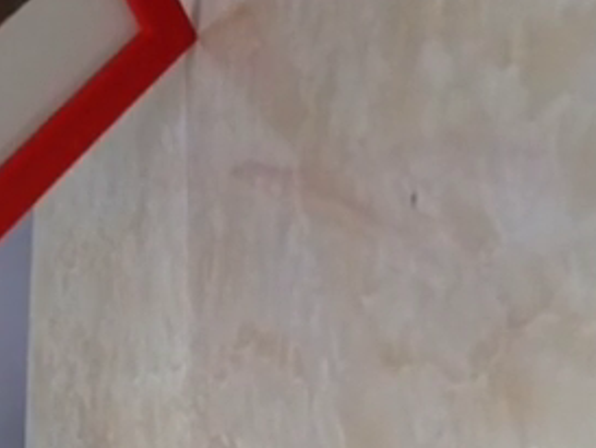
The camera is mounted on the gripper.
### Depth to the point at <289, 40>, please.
39.6 centimeters

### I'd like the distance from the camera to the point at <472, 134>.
28.4 centimeters

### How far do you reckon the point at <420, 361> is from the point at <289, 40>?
14.3 centimeters

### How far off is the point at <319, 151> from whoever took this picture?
36.9 centimeters

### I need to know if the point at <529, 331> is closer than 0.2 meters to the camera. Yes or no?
no

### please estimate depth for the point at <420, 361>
30.5 centimeters

